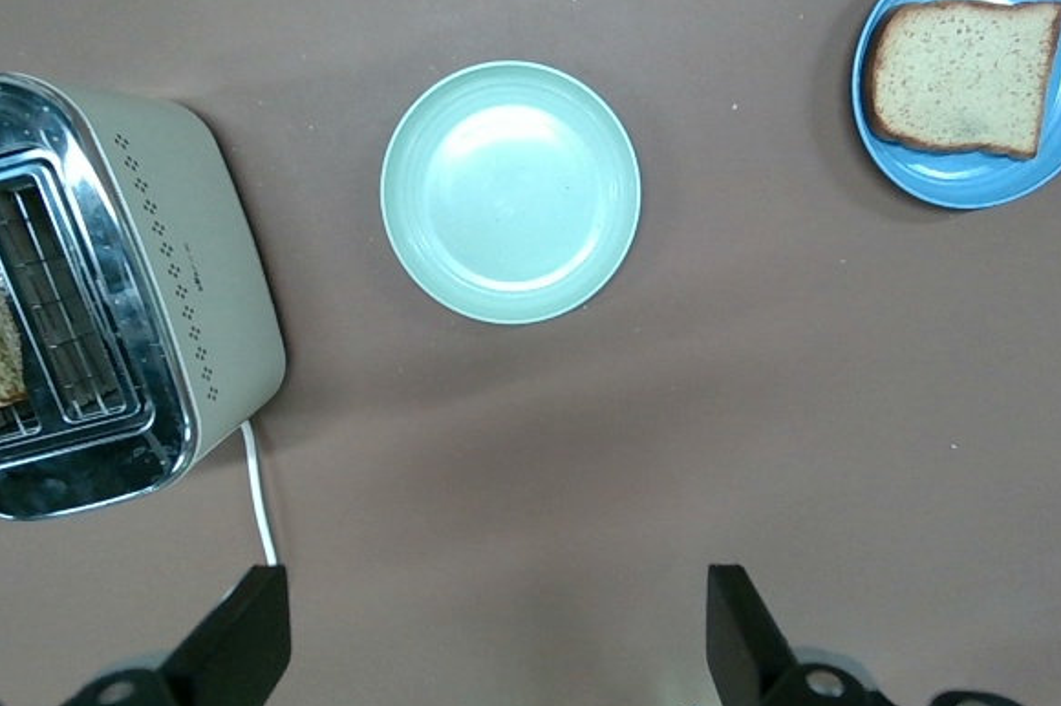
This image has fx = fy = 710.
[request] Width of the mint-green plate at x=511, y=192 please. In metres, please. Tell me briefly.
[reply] In reality, the mint-green plate at x=511, y=192 is 0.199m wide.
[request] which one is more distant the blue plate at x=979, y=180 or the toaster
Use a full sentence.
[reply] Of the pair the blue plate at x=979, y=180 and the toaster, the one farther out is the blue plate.
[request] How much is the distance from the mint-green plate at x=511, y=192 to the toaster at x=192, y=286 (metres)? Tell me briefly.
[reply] The mint-green plate at x=511, y=192 and the toaster are 0.239m apart.
